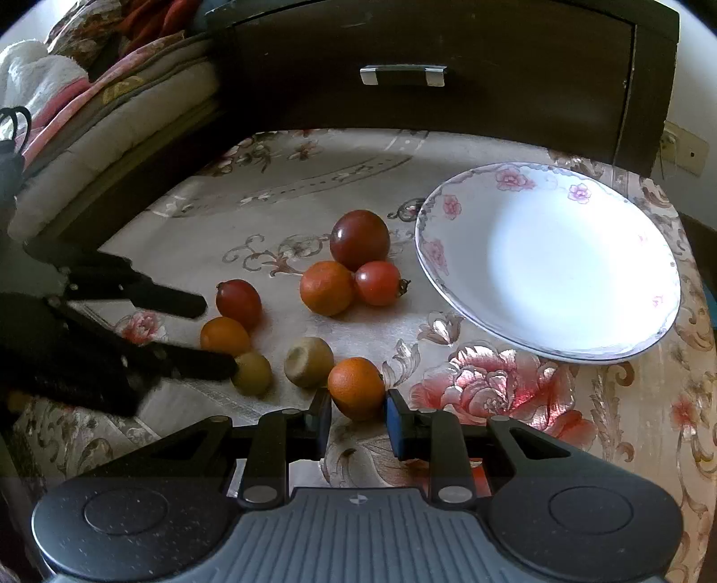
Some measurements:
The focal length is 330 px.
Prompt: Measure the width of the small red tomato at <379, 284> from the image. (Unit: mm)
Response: Maybe 27 mm.

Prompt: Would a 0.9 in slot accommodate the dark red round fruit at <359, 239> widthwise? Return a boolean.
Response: false

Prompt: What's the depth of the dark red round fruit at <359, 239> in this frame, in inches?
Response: 7.8 in.

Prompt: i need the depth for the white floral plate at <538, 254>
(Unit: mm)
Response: It's 194 mm away.

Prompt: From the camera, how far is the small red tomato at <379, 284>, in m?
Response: 0.187 m, roughly.

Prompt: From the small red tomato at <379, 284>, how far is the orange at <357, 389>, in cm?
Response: ~7.6 cm

